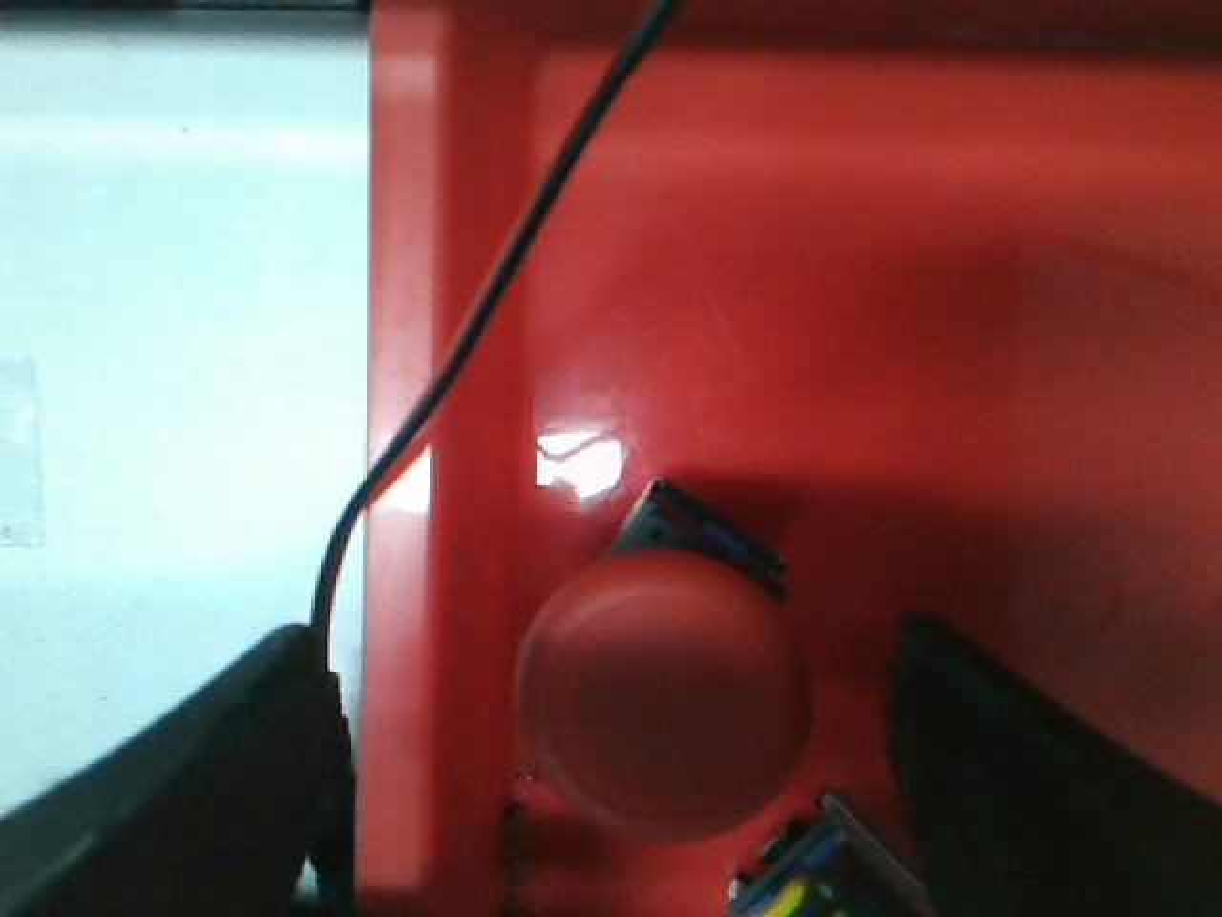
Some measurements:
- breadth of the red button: 0.037 m
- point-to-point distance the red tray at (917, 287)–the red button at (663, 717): 0.110 m
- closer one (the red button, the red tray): The red button
